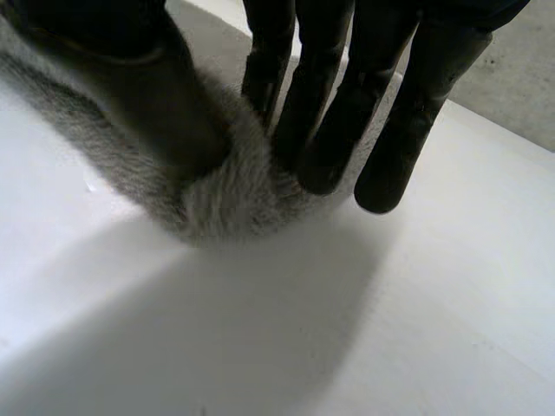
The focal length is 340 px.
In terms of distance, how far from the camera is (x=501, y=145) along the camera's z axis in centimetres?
45.0

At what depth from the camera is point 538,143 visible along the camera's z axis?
1.786ft

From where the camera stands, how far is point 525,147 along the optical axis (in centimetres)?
49.6

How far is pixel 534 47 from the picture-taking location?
1.674 ft

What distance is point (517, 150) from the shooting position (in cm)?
45.8

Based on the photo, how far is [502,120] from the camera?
0.563m

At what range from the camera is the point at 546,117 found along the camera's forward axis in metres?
0.529

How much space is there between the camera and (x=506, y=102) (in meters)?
0.552
